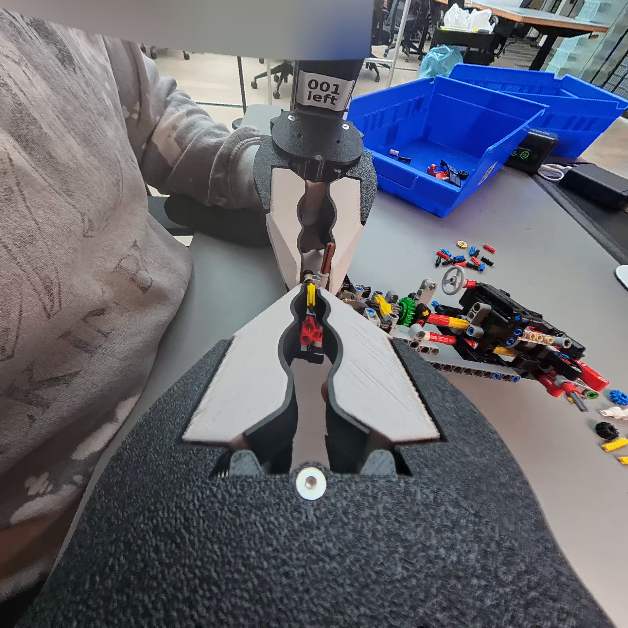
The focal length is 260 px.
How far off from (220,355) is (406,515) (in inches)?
2.62

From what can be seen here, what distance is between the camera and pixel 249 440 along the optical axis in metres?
0.064

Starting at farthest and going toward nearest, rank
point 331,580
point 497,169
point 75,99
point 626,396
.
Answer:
point 497,169
point 626,396
point 75,99
point 331,580

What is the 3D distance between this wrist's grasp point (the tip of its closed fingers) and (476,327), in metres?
0.123

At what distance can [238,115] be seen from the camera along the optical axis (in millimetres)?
2447

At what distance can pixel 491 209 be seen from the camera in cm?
42.9

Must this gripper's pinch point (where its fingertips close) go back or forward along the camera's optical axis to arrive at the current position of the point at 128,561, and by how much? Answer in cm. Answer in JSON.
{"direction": "back", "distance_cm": 11.1}

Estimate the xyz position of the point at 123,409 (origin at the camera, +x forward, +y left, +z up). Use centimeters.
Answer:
(20.0, 14.5, -7.3)

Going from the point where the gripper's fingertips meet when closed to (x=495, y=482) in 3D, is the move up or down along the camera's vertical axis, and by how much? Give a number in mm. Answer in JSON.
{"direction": "down", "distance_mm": 50}

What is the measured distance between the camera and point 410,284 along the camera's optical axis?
31.2 cm

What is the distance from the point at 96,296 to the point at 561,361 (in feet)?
1.051

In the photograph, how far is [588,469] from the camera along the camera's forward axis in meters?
0.204

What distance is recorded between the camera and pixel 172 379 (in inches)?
8.81

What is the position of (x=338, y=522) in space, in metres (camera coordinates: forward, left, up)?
(0.047, -0.004, -0.037)

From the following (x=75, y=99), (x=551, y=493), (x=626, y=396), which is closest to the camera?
(x=75, y=99)

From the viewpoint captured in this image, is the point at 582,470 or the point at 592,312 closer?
the point at 582,470

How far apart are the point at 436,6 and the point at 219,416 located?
5909 mm

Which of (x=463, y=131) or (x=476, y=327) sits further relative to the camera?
(x=463, y=131)

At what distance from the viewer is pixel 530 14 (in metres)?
2.308

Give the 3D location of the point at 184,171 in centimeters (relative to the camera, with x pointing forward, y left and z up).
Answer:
(30.5, 15.0, 16.5)

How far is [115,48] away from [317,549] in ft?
1.250

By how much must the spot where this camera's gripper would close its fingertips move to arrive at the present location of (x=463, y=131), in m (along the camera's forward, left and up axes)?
(0.381, -0.304, 0.356)

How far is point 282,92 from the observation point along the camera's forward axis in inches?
111.76

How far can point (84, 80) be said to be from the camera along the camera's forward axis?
0.590 ft

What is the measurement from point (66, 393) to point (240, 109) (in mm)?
3164

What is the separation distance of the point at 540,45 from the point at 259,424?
307.76 inches

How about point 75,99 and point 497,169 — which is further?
point 497,169
